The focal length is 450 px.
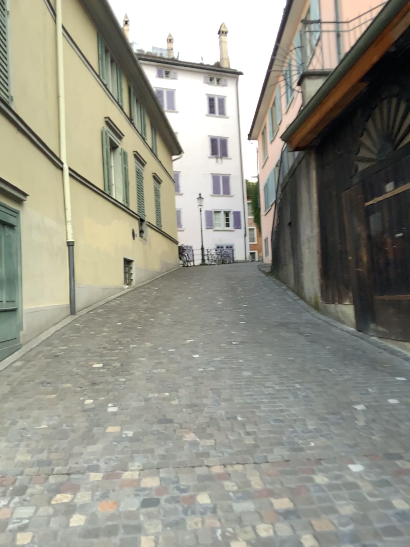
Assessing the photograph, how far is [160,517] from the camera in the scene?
230 cm

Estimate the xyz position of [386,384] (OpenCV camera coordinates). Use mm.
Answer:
(1707, 1064, 4281)

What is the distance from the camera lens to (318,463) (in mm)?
2789

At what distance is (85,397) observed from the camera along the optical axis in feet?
13.2

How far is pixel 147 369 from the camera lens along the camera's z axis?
4.88 meters

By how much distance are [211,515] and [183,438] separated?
35.7 inches

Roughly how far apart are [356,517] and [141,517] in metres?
1.08

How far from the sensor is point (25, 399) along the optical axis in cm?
398

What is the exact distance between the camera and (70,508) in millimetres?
2371

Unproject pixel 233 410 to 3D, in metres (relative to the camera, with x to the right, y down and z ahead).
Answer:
(0.22, 1.13, 3.71)

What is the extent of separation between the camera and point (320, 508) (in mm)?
2328

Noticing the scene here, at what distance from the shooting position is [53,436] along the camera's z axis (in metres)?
3.24

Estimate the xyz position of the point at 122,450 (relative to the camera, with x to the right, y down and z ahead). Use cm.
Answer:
(-56, 118, 300)

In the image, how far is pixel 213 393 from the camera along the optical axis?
4133mm
